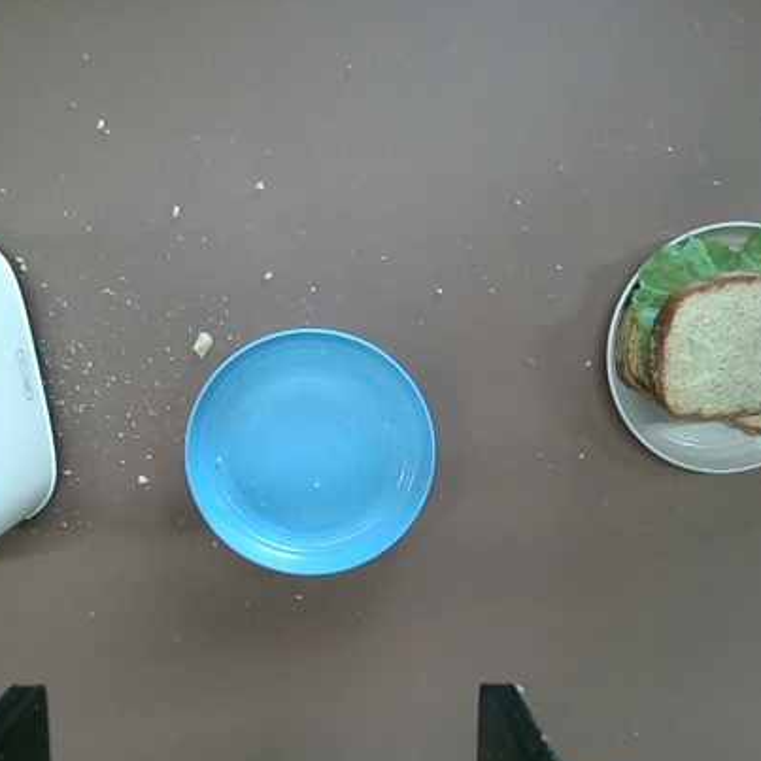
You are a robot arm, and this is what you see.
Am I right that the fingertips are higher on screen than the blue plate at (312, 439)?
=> No
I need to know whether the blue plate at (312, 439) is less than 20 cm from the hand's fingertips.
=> No
